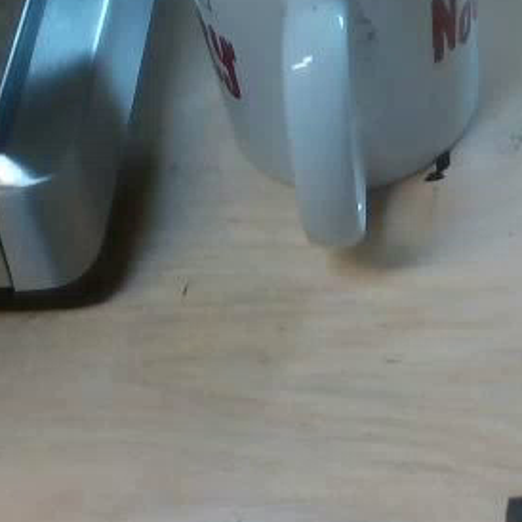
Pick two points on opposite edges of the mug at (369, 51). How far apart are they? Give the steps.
Physical size ≈ 7.6 cm
Edges: (211, 57), (476, 47)
Size in pixels = √((476 - 211)² + (57 - 47)²) = 265 px
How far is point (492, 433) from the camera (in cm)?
30.2
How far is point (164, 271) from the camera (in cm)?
35.8
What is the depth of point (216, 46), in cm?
33.5
